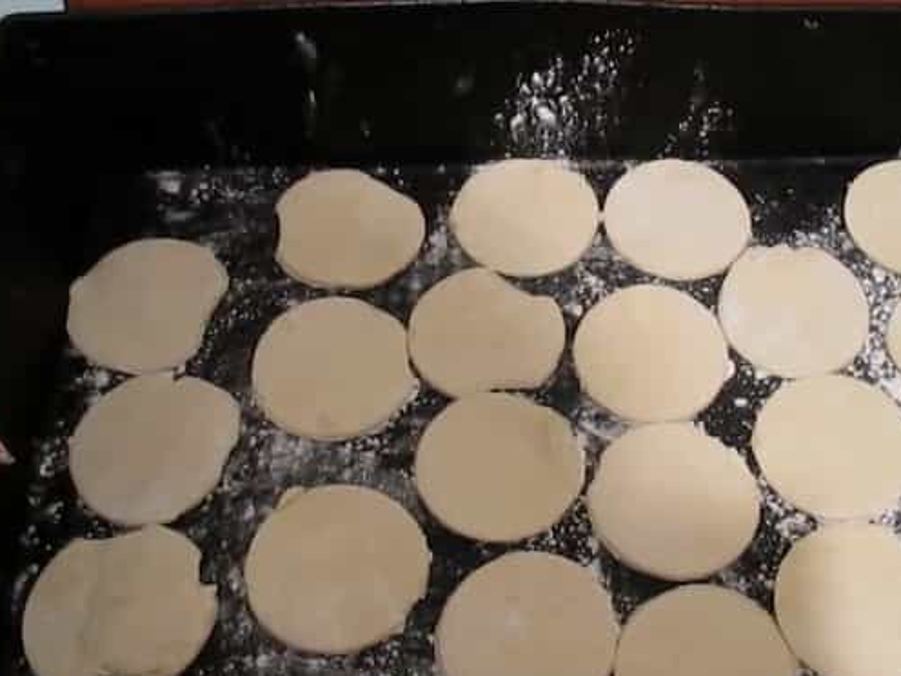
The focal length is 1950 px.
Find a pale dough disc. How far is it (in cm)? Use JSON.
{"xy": [118, 611], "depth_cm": 73.2}
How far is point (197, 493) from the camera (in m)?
0.762
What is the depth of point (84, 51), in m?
0.786
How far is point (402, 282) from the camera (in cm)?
83.1
